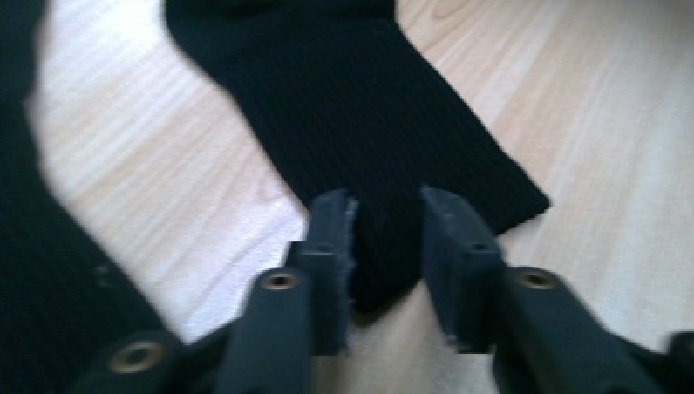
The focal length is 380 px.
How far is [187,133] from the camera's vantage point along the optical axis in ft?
0.414

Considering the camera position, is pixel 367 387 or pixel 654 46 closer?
pixel 367 387

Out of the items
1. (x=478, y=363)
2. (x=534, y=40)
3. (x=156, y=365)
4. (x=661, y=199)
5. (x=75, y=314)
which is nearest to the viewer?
(x=156, y=365)

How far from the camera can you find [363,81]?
13.4 cm

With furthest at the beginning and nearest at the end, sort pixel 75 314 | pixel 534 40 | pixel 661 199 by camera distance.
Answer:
pixel 534 40 → pixel 661 199 → pixel 75 314

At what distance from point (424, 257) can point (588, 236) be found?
0.068 meters

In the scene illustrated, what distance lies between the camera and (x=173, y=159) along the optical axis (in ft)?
0.397

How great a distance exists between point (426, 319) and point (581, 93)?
0.120 metres

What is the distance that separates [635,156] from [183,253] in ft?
0.536

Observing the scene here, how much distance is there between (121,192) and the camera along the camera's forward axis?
0.373 feet

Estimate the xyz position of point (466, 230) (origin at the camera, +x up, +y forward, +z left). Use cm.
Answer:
(-0.7, 7.8, -2.5)

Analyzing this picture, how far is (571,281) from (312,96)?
0.101 m

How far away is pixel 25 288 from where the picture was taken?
0.266 feet

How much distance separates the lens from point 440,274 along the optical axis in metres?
0.082

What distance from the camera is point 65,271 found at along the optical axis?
0.084 metres

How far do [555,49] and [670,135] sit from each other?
0.058 meters

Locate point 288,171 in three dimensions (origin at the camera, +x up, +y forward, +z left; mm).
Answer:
(8, 113, 17)

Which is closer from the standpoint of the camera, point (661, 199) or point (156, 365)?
point (156, 365)

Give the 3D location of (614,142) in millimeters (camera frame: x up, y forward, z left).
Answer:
(21, 145, -103)

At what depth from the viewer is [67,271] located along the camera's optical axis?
0.084m

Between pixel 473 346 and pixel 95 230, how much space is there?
0.344 feet

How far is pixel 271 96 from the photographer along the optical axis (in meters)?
0.127

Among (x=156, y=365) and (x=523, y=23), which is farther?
(x=523, y=23)
